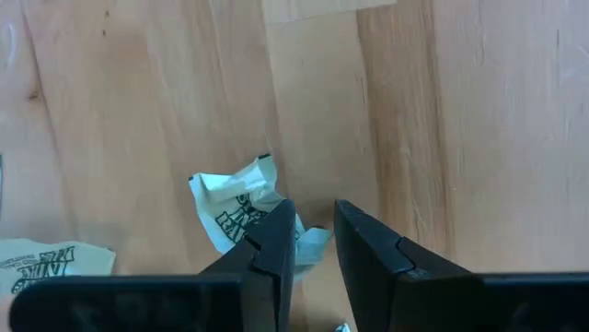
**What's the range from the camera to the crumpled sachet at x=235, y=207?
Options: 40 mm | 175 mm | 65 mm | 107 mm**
107 mm

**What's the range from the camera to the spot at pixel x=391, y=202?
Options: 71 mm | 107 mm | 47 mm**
107 mm

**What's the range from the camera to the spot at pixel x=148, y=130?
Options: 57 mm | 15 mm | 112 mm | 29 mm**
112 mm

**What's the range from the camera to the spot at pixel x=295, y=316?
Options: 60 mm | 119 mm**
119 mm

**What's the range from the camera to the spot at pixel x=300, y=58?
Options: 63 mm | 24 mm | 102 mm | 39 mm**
102 mm

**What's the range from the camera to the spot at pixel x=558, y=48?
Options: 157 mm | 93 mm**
93 mm

